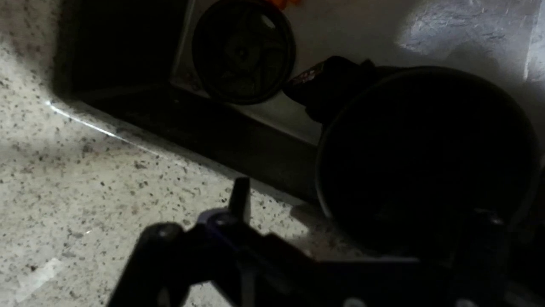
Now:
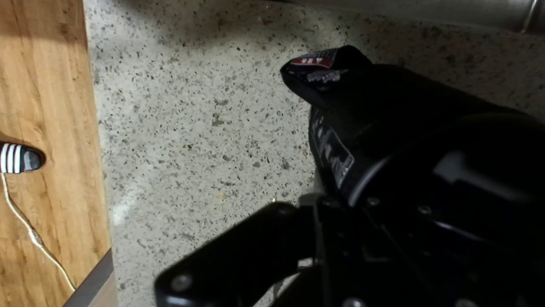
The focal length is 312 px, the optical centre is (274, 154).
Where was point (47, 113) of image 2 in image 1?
hidden
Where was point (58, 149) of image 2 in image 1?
hidden
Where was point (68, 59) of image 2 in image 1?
hidden
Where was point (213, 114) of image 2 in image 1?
[65, 243]
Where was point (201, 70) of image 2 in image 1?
[57, 194]
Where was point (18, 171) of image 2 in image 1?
out of view
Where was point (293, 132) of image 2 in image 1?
hidden
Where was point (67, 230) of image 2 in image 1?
hidden
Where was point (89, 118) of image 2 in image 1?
hidden
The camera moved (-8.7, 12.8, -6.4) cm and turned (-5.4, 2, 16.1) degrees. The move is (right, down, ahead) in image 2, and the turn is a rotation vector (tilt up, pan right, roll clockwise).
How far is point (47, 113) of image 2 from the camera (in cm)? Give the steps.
In image 1: hidden, so can't triangulate
Estimated depth ≈ 135.9 cm
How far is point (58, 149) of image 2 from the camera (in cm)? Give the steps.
In image 1: hidden, so can't triangulate
Estimated depth ≈ 142.9 cm
